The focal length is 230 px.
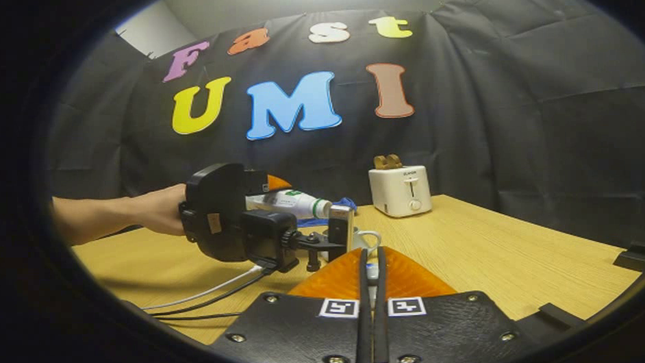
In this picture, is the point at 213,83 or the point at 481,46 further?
the point at 213,83

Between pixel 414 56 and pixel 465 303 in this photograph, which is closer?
pixel 465 303

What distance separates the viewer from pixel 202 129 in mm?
858

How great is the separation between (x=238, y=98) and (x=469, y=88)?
0.96m

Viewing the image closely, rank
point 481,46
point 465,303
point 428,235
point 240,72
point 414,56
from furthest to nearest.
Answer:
point 240,72 → point 414,56 → point 481,46 → point 428,235 → point 465,303

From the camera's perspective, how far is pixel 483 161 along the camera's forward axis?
632mm

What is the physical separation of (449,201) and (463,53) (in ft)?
2.28

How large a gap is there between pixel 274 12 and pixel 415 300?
160.0 centimetres

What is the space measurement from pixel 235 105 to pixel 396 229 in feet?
2.73

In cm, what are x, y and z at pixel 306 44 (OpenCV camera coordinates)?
(-10.5, -72.0, 84.5)

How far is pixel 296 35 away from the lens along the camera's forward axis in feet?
2.86

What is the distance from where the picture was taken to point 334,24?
85.2cm

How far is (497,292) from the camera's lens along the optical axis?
15.2 cm

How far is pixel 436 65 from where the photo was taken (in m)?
0.71

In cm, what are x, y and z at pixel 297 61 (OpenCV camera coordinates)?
(-13.2, -59.4, 83.2)

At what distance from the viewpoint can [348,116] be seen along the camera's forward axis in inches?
30.72

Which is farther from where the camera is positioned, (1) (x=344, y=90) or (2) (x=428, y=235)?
(1) (x=344, y=90)

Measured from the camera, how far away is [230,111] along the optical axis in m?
0.85

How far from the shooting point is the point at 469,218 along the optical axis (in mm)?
429

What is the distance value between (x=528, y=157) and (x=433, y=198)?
389mm

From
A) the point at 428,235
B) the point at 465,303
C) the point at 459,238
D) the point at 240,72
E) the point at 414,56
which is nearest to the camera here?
the point at 465,303

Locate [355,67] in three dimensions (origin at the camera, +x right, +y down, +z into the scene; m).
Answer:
(0.120, -0.531, 0.781)

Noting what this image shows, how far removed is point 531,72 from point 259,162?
1.06m
